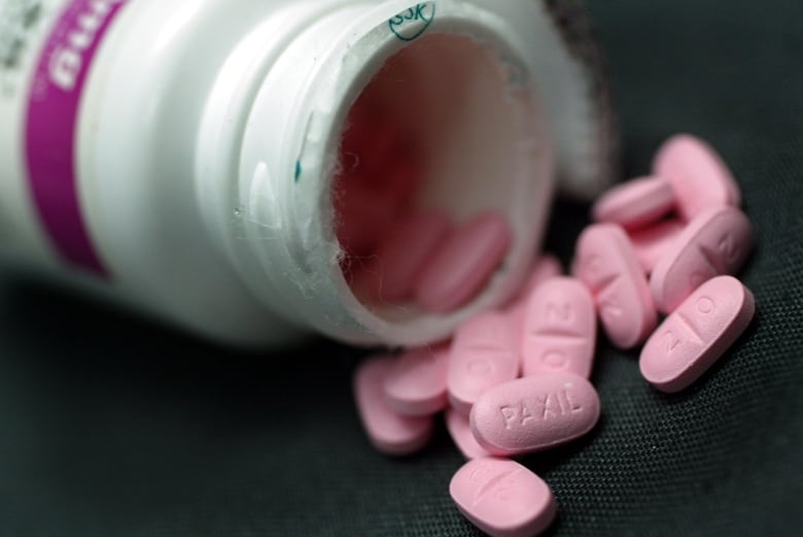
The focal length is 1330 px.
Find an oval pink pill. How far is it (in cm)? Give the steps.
Location: (534, 413)
Edge pixels: (472, 428), (598, 398)
Size in pixels = √((598 - 472)² + (428 - 398)²) = 130 px
Physical size ≈ 1.1 cm
Depth = focal length · physical size / size in pixels = 1330 · 1.1 / 130 = 11.3 cm
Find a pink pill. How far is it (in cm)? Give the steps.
Location: (616, 283)
Edge pixels: (594, 225), (638, 343)
Size in pixels = √((638 - 594)² + (343 - 225)²) = 126 px
Physical size ≈ 1.2 cm
Depth = focal length · physical size / size in pixels = 1330 · 1.2 / 126 = 12.7 cm
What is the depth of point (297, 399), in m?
0.140
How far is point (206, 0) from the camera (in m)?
0.120
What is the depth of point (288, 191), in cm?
11.3
